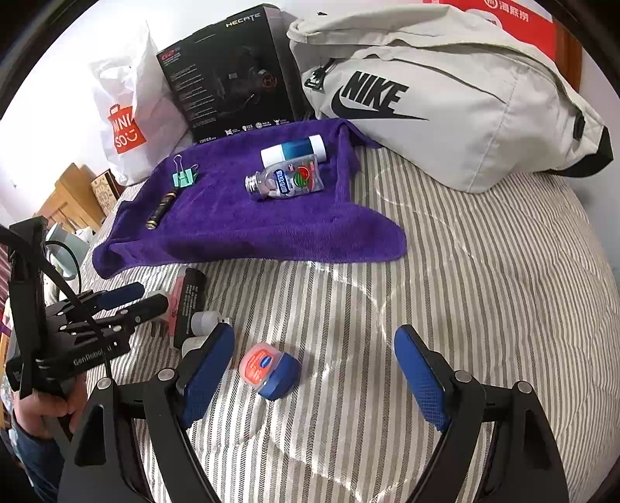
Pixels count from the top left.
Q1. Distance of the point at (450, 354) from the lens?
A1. about 14.3 centimetres

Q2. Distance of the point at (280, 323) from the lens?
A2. about 18.4 centimetres

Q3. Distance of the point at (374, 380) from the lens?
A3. about 14.7 centimetres

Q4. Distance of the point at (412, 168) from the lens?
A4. about 25.5 centimetres

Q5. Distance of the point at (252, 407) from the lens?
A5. about 14.9 centimetres

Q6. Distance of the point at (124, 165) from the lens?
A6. about 34.7 centimetres

